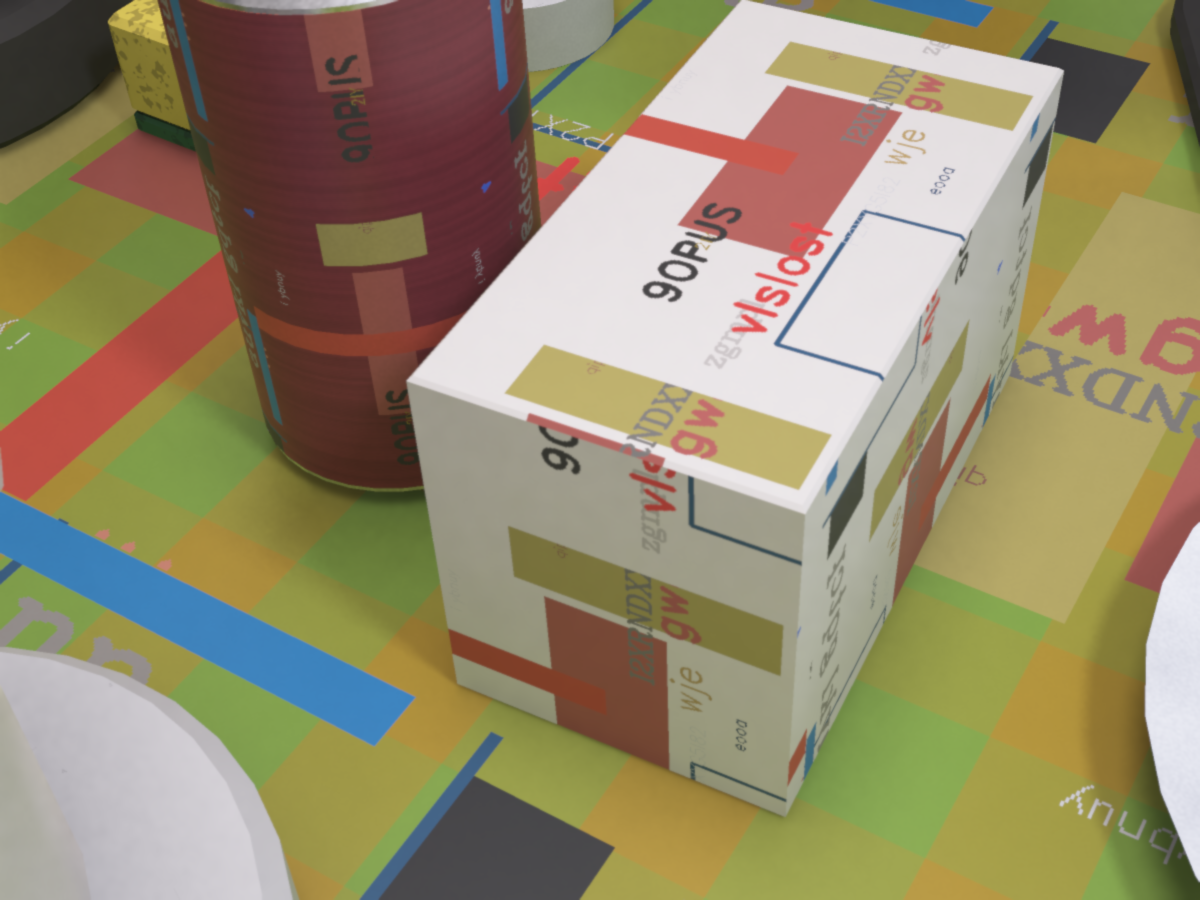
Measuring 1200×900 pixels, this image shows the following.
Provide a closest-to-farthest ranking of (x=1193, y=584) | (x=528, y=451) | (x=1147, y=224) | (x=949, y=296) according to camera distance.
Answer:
(x=528, y=451) < (x=949, y=296) < (x=1193, y=584) < (x=1147, y=224)

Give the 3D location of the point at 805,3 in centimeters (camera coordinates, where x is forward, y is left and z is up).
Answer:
(49.5, -6.2, 13.5)

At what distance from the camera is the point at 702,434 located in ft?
0.815

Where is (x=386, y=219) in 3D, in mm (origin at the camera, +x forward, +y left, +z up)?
(300, 39, 42)

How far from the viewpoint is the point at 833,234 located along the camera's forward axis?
282mm

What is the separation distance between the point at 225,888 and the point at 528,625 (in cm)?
7.1

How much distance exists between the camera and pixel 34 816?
218mm

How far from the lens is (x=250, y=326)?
13.16 inches

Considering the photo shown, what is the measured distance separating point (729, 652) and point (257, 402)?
15.5 cm

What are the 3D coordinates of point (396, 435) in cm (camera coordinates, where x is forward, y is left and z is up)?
(33.8, 4.2, 0.3)

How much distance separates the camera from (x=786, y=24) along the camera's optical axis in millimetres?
333

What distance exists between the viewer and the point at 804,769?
29.4cm

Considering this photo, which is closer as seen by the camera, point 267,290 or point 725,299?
point 725,299

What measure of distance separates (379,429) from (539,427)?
91 millimetres

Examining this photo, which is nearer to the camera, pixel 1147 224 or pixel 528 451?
pixel 528 451

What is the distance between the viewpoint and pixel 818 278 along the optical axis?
27.4 centimetres

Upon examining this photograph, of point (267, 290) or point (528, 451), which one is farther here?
point (267, 290)

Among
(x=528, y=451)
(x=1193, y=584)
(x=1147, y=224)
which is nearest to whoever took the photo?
(x=528, y=451)

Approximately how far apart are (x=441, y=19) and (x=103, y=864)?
148mm

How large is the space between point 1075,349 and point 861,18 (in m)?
0.155

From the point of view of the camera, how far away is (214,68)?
284 mm

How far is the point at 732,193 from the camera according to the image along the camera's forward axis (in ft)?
0.958

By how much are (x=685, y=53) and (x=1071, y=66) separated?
0.360ft
